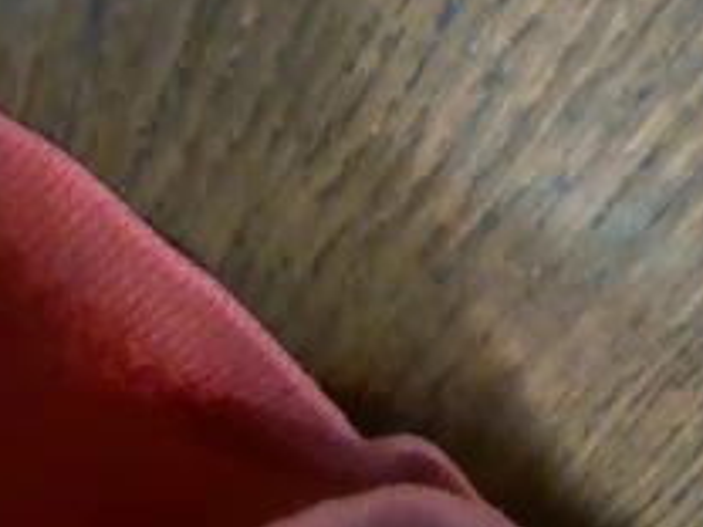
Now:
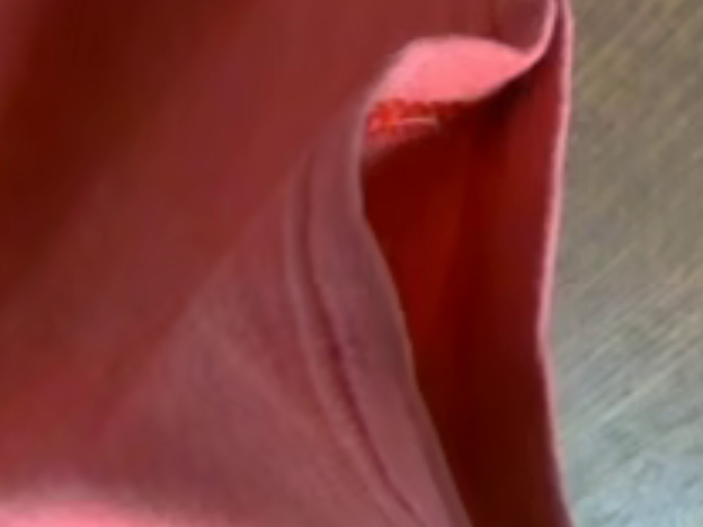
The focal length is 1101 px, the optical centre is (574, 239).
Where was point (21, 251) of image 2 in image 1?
out of view
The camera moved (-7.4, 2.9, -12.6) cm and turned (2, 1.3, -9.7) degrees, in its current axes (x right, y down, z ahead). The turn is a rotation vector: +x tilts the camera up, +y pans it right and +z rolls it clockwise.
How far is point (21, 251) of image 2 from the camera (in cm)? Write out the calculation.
Same point in image 1: out of view, so can't triangulate
Depth by eye ≈ 22.0 cm
